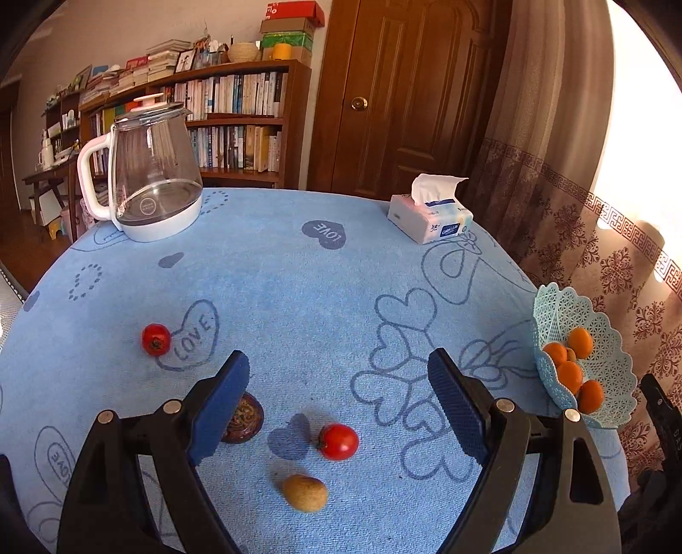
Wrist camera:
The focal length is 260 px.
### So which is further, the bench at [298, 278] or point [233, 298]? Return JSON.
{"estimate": "bench at [298, 278]"}

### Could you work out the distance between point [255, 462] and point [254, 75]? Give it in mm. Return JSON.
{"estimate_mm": 1274}

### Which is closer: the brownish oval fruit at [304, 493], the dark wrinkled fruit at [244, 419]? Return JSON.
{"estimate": "brownish oval fruit"}

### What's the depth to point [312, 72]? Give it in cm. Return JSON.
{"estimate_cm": 95.1}

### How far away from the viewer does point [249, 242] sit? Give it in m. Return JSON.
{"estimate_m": 0.332}

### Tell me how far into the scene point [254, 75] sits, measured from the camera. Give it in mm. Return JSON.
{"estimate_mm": 840}

